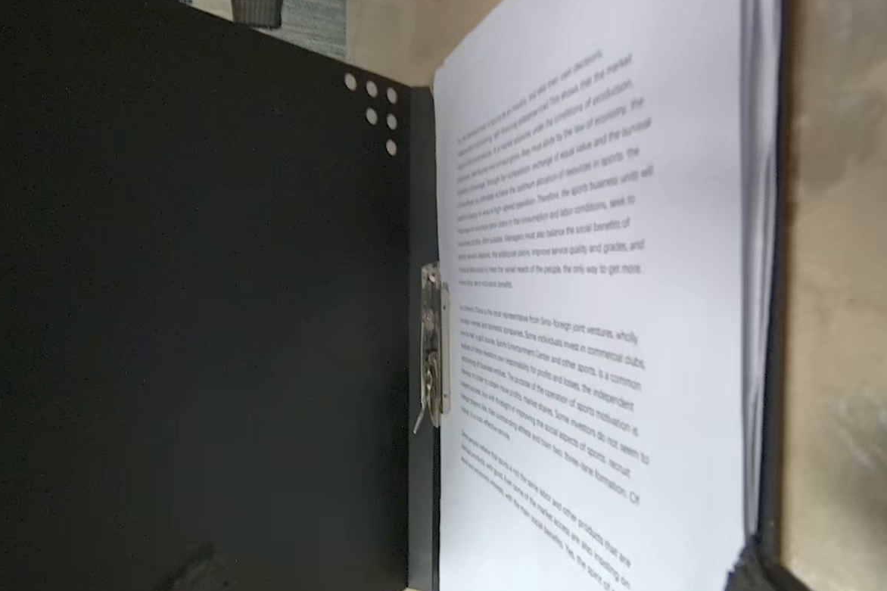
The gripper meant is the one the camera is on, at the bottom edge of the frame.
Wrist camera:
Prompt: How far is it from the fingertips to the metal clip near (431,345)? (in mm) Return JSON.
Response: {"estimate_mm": 223}

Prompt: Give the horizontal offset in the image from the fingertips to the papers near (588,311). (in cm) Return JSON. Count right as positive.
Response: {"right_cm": 3.9}

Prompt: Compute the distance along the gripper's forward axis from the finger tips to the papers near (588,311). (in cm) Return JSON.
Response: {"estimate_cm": 9.1}

